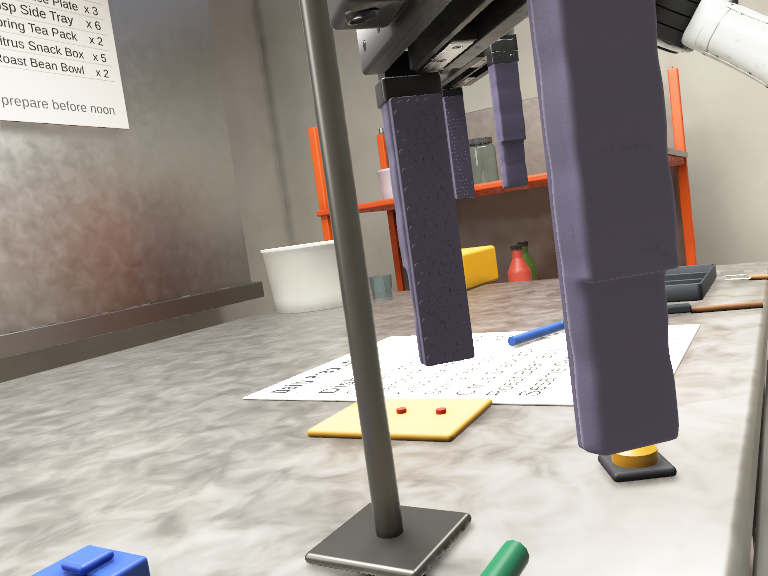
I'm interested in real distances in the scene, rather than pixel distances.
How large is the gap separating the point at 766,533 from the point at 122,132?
2.780 m

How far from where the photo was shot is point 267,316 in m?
2.116

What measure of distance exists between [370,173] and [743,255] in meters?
1.940

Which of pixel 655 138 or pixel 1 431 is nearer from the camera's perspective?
pixel 655 138

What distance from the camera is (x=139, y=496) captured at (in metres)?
0.643

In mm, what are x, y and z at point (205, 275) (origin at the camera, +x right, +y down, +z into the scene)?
(-832, -58, 3102)

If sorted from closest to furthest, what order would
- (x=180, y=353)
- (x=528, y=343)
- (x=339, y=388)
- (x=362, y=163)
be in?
(x=339, y=388) → (x=528, y=343) → (x=180, y=353) → (x=362, y=163)

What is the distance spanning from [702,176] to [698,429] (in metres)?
2.652

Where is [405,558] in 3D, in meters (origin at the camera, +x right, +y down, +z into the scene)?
(0.014, 0.177, 0.435)

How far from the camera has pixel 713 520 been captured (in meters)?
0.445

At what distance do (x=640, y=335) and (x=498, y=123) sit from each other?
20.28 inches

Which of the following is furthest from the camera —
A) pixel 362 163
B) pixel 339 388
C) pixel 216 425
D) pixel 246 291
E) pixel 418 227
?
pixel 362 163

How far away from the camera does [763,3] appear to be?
8.966 feet

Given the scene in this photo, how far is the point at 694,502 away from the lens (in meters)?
0.474

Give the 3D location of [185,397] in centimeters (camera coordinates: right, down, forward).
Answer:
(-31.8, 17.5, 106.7)

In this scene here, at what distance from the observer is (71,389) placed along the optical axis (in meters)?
1.285

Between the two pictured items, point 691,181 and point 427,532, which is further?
point 691,181

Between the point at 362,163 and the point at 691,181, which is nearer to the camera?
the point at 691,181

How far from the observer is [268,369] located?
1.209m

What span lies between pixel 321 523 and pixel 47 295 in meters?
2.253

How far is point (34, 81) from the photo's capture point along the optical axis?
238.7cm

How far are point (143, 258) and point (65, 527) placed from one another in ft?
7.752

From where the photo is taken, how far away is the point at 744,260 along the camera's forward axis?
2903 mm
